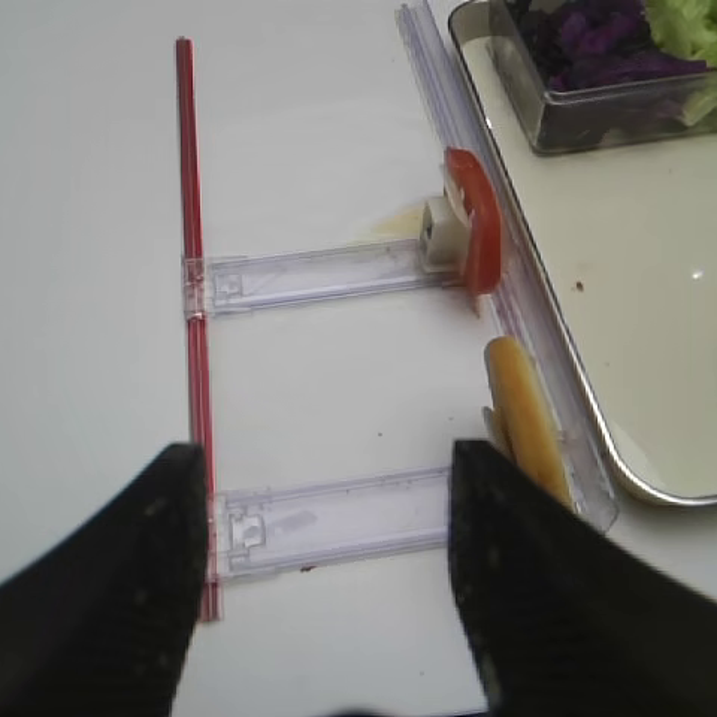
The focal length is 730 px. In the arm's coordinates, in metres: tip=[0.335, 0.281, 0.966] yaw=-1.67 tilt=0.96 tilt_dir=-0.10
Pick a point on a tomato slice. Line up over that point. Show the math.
Tomato slice: at (483, 260)
Spot straight below the gripper: (329, 685)
Offset right in the picture ≈ 0.079 m
Offset up in the picture ≈ 0.182 m
Picture right, in the arm's axes = (cos(yaw), sin(yaw)) = (cos(-1.67), sin(-1.67)) = (-0.099, -0.995)
Picture up, in the arm's axes = (-sin(yaw), cos(yaw)) = (0.995, -0.099)
Move = offset right · picture right + offset up · picture up = 0.079 · (-0.099, -0.995) + 0.182 · (0.995, -0.099) = (0.173, -0.097) m
Target = tip + move = (0.335, 0.281) + (0.173, -0.097) = (0.508, 0.184) m
Length of the move = √(0.173² + (-0.097)²) = 0.198 m
Already lined up (within 0.02 m)? 0.198 ≥ 0.02, so no
